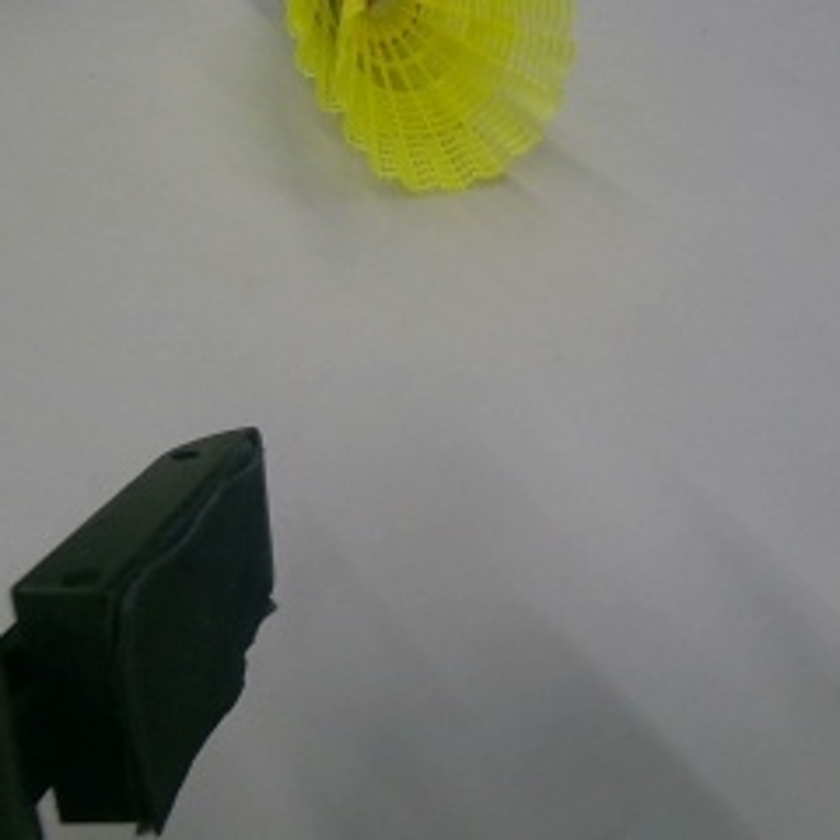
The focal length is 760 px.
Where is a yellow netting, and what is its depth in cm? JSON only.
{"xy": [442, 71], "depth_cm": 21.7}
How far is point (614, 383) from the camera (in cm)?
17.2
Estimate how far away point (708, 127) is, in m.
0.257
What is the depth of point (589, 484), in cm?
15.3
